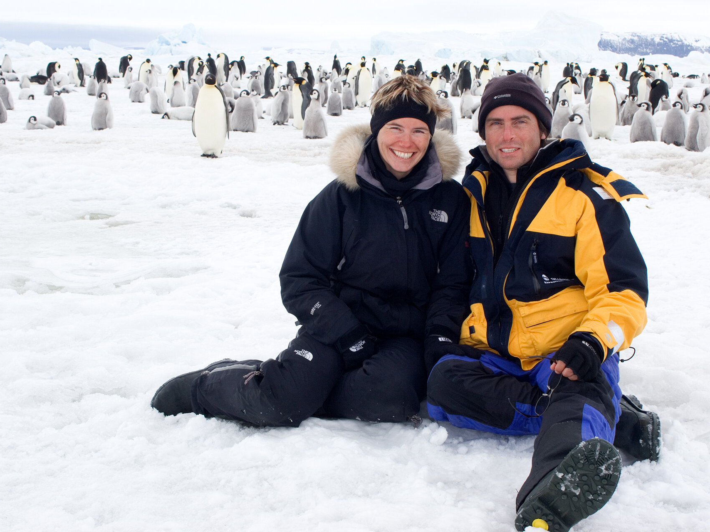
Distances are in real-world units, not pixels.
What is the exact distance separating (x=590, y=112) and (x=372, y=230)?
863cm

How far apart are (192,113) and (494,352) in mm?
11140

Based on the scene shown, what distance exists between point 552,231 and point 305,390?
2.74 feet

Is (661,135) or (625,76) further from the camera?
(625,76)

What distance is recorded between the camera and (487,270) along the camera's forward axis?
177 centimetres

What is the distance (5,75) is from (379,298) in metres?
21.8

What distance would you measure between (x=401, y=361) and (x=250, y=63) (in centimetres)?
2808

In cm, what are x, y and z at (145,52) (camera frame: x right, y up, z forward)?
(-1154, 1177, 3244)

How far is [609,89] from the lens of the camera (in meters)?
9.13

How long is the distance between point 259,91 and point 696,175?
1173cm

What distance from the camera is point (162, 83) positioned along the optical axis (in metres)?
18.9

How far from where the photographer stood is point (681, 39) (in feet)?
221

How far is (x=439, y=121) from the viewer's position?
80.3 inches

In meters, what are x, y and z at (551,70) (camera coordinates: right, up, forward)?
(8.00, 7.96, 23.55)

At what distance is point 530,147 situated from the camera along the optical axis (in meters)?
1.78

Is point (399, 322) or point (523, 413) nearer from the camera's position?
point (523, 413)

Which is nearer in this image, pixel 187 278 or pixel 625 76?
pixel 187 278

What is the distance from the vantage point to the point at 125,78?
62.5 ft

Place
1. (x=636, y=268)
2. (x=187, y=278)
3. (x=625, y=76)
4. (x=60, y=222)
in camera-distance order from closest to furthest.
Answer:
1. (x=636, y=268)
2. (x=187, y=278)
3. (x=60, y=222)
4. (x=625, y=76)

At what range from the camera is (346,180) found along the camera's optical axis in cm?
184

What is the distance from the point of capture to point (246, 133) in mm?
9529

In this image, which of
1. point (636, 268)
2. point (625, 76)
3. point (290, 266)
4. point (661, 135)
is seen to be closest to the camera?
point (636, 268)

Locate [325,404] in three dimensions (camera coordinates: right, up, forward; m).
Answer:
(-0.09, -0.42, 1.79)
